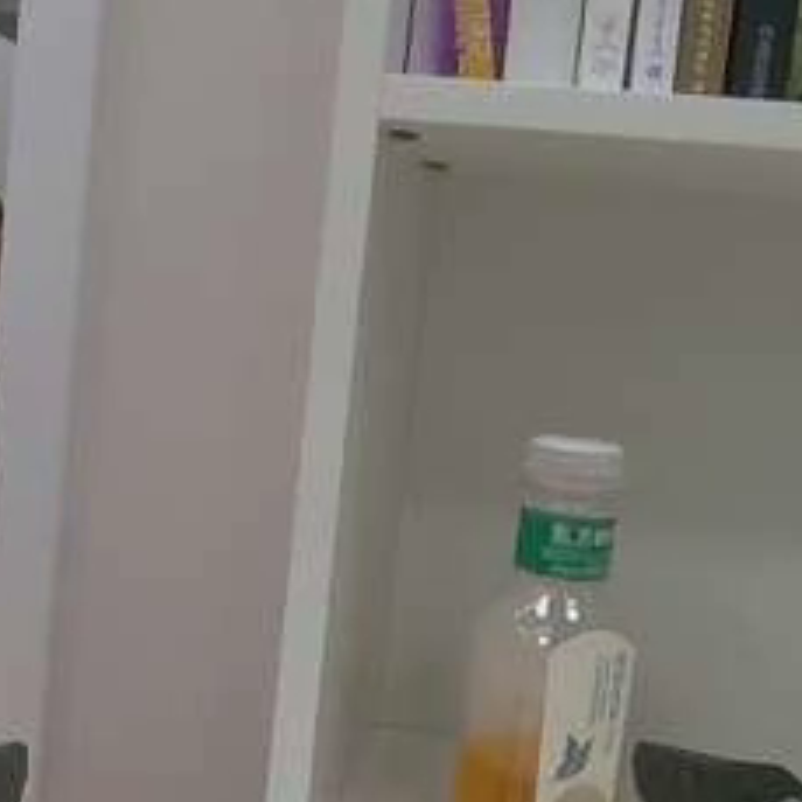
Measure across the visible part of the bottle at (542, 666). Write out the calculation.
Actual size ≈ 6.9 cm
Endpoints: (469, 658), (632, 678)
Apparent size = √((632 − 469)² + (678 − 658)²) = 164 px
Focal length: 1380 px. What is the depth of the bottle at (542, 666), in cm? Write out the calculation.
Depth = focal length × actual size / apparent size = 1380 × 6.9 / 164 = 58.1 cm
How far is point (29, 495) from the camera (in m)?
0.866
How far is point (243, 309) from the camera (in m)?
0.837
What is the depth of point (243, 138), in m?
0.825
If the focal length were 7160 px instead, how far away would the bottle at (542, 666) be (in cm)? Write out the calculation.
Depth = focal length × actual size / apparent size = 7160 × 6.9 / 164 = 301.2 cm
